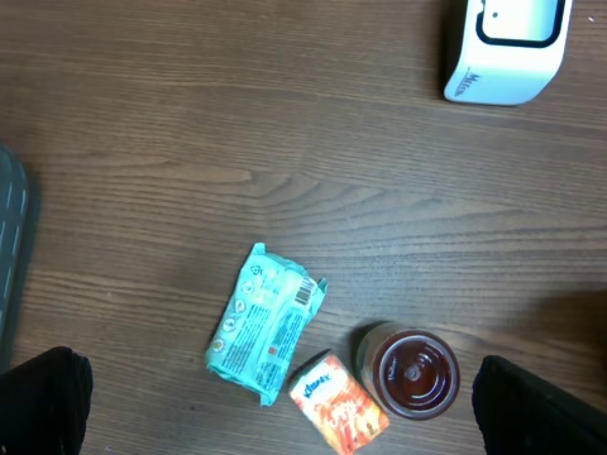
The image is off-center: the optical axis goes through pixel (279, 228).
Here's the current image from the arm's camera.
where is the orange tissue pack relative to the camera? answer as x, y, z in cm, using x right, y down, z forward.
[4.3, 14.2, 34.6]
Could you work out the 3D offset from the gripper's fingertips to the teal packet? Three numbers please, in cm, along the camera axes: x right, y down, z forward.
[0.1, 2.7, 27.0]
